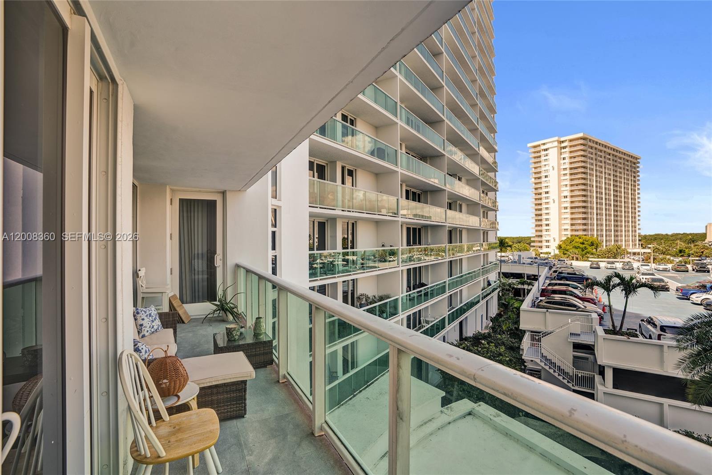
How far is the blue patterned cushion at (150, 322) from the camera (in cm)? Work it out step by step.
Endpoints: (137, 307), (146, 336)
Physical size ≈ 38.0 cm
Size in pixels = √((146 − 137)² + (336 − 307)²) = 30 px
Focal length ≈ 320 px
Depth = focal length × physical size ÷ size in pixels = 320 × 38.0 ÷ 30 = 405.3 cm
